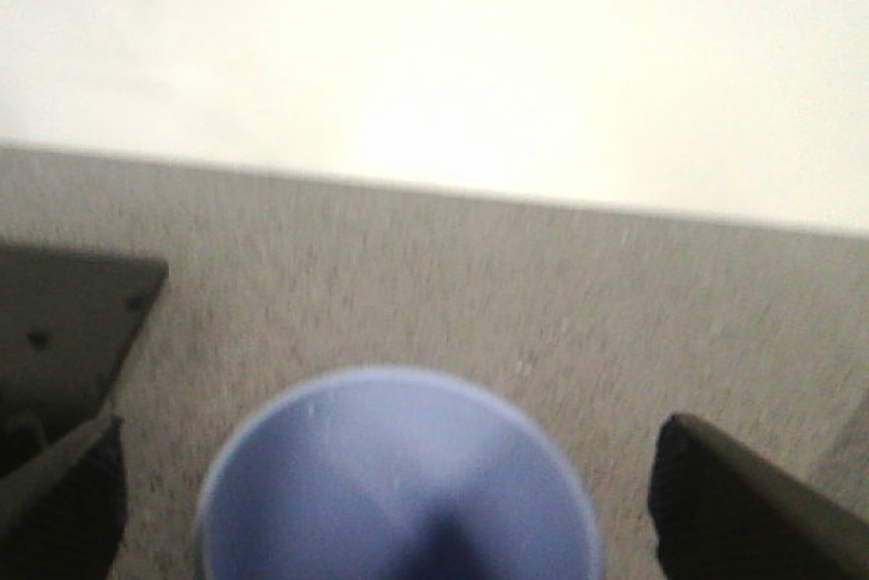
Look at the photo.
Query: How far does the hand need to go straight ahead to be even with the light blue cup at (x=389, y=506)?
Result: 58 mm
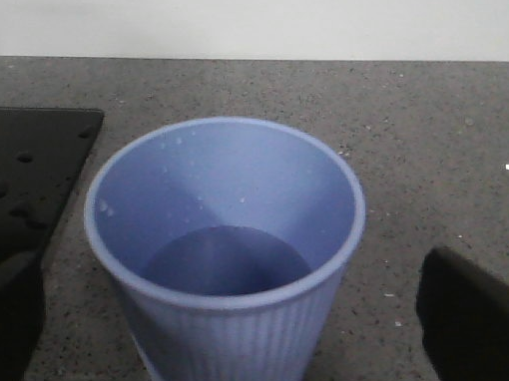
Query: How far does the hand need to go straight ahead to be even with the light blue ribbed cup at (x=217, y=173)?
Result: 80 mm
